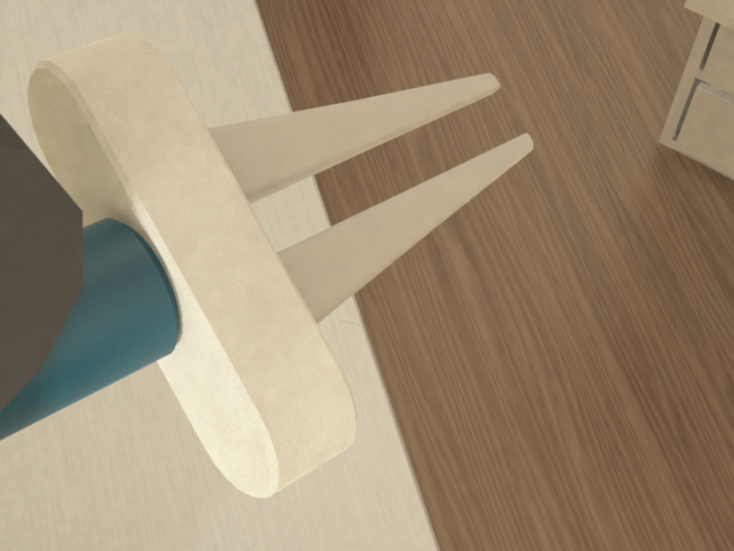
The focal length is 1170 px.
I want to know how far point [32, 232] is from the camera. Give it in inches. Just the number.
8.0
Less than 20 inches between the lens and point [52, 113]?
Yes.
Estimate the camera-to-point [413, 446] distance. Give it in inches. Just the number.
59.3
